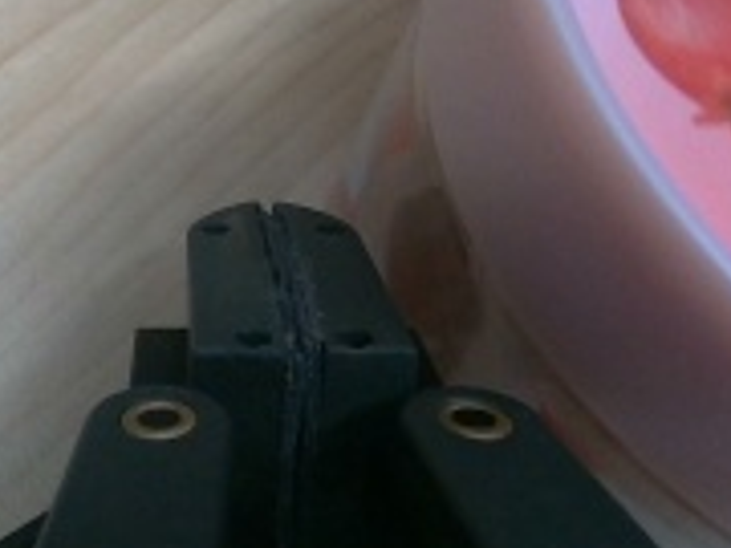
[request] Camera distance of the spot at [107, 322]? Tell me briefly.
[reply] The z-distance from the camera to the spot at [107, 322] is 11.9 cm.
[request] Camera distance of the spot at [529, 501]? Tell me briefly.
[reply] The z-distance from the camera to the spot at [529, 501] is 6.6 cm.
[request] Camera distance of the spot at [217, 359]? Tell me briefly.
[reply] The z-distance from the camera to the spot at [217, 359] is 7.4 cm.
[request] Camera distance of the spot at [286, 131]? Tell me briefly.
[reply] The z-distance from the camera to the spot at [286, 131] is 14.0 cm.
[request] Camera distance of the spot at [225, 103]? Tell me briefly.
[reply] The z-distance from the camera to the spot at [225, 103] is 13.9 cm.
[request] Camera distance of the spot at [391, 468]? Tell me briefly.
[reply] The z-distance from the camera to the spot at [391, 468] is 7.7 cm.
